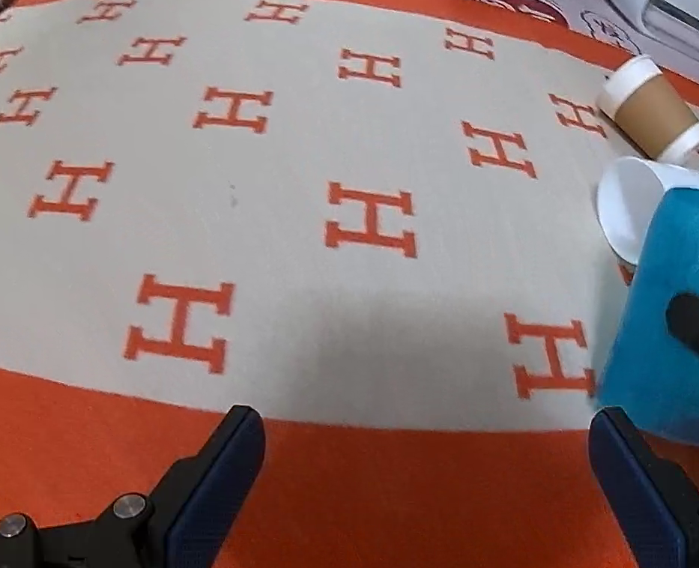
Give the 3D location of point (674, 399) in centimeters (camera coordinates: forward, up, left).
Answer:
(15.2, -4.9, -13.3)

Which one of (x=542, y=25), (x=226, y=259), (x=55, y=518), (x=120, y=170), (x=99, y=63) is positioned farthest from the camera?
(x=542, y=25)

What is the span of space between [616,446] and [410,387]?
4.31 inches

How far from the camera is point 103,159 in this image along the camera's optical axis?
0.24 m

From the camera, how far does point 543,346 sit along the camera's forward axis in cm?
20.6

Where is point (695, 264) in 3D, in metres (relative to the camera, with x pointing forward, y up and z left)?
(0.146, 0.009, -0.136)

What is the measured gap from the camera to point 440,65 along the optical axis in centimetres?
33.0

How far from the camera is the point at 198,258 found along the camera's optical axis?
210mm

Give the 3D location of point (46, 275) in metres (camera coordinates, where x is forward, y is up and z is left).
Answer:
(0.193, 0.005, 0.152)

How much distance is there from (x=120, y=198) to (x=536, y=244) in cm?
22.9

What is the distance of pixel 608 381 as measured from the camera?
0.18 meters

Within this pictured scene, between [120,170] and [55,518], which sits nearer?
[55,518]

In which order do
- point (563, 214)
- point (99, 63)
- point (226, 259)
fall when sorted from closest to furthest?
point (226, 259) → point (563, 214) → point (99, 63)

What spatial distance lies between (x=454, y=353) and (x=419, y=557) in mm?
90

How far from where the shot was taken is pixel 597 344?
8.25 inches

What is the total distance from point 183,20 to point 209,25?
0.097 feet

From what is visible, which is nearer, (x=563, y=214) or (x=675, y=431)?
(x=675, y=431)

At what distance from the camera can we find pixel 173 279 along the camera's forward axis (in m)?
0.20

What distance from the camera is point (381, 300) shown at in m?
0.21

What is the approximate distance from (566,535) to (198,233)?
0.710 feet

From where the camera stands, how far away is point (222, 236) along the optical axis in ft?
0.71

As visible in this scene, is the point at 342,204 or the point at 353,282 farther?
the point at 342,204

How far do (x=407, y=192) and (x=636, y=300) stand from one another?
133 mm
